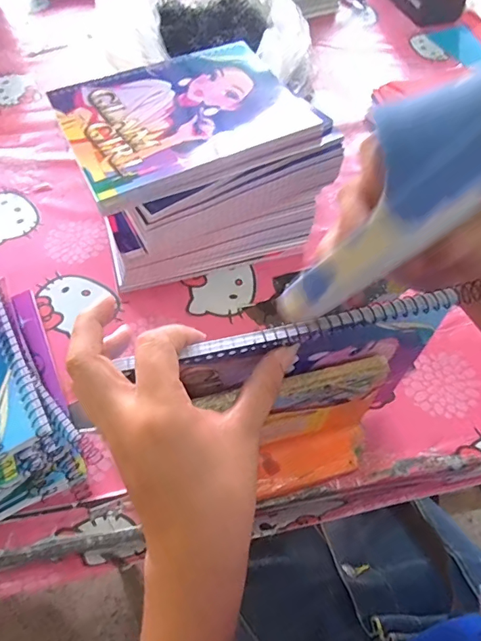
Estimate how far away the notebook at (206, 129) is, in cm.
39.2
